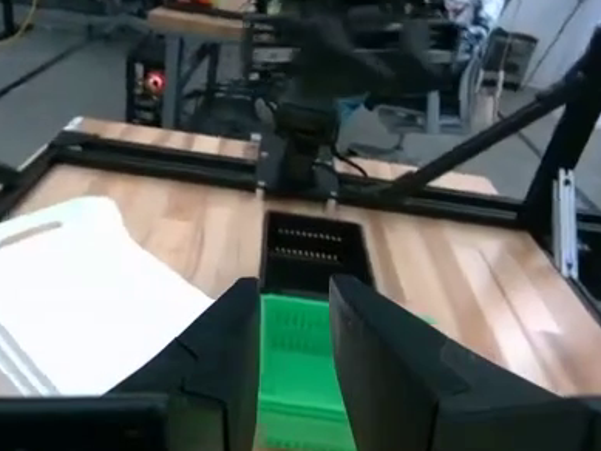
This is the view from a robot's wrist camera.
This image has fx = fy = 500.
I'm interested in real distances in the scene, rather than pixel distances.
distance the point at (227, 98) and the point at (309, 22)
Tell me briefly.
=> They're about 308.7 centimeters apart.
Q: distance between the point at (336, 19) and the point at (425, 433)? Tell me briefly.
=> Looks like 35.7 centimeters.
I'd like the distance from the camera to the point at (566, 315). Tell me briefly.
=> I'd estimate 63.7 centimeters.
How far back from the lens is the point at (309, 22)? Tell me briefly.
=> Close to 37.3 centimeters.
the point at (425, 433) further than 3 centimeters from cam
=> Yes.
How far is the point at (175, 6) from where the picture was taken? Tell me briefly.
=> Roughly 200.8 centimeters.
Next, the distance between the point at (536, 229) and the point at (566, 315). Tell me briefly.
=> About 19.9 centimeters apart.
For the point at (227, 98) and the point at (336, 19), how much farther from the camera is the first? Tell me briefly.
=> The point at (227, 98) sits 296.2 centimeters further back.
